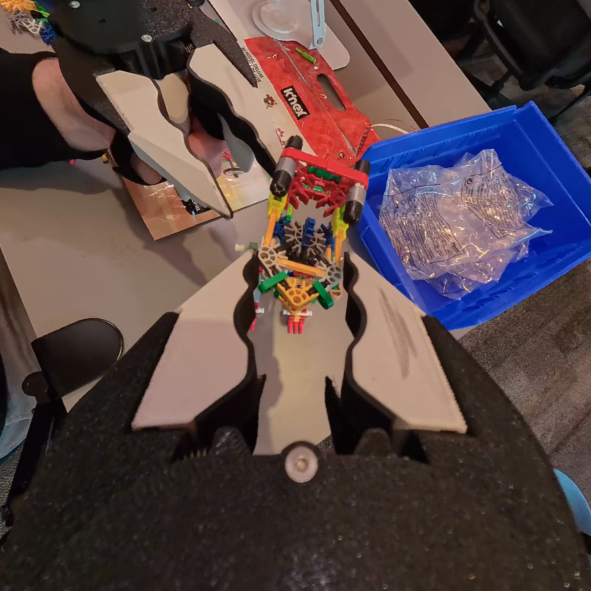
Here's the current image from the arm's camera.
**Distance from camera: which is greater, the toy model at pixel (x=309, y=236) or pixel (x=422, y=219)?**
Pixel (x=422, y=219), it's more distant.

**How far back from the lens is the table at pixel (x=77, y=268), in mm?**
Approximately 304 millimeters.

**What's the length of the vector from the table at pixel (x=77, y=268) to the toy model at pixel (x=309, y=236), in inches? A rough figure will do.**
The distance is about 11 inches.

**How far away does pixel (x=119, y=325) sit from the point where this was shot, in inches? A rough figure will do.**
12 inches or so.

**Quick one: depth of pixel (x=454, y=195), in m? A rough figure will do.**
0.36 meters.

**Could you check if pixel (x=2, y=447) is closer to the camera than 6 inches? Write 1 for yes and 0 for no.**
0

